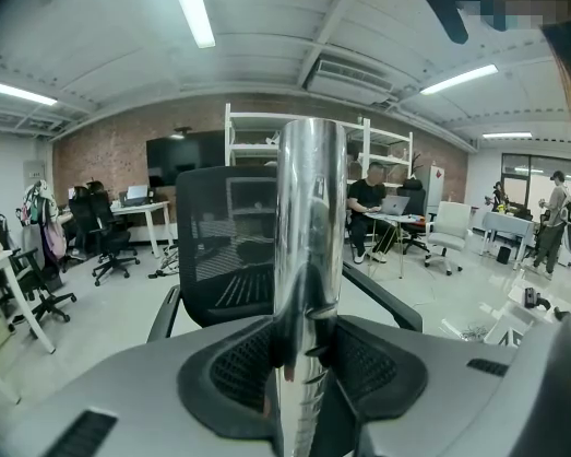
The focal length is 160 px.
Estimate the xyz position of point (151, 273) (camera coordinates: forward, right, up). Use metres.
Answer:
(1.748, -1.678, -0.542)

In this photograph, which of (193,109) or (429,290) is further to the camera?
(193,109)

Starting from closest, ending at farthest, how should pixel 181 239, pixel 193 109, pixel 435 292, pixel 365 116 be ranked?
pixel 181 239 → pixel 435 292 → pixel 193 109 → pixel 365 116

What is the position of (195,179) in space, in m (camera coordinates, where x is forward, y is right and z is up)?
(0.493, -0.285, 0.155)

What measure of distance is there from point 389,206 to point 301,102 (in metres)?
2.479

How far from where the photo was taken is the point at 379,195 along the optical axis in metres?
1.912

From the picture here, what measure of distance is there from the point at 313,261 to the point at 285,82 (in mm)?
3594

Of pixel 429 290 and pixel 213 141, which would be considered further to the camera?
pixel 213 141

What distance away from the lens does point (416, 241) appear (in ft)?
7.560

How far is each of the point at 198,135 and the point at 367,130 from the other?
253.6 centimetres

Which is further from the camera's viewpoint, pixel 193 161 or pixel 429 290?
pixel 193 161

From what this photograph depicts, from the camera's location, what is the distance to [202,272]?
1.484 ft

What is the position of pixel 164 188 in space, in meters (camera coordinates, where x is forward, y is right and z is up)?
(2.525, -2.082, 0.690)

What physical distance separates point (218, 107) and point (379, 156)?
2.813m

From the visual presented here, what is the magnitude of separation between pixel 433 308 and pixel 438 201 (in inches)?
125.48

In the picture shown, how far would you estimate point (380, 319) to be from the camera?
1045 mm

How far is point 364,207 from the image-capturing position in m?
1.862

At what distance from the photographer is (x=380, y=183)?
1.907 meters

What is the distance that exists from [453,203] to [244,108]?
363.0 cm

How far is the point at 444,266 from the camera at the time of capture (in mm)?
1707

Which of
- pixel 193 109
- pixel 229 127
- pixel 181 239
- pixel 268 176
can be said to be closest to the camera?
pixel 181 239

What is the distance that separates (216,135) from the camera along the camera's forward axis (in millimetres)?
2155

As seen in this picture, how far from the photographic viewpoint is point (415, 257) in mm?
2049
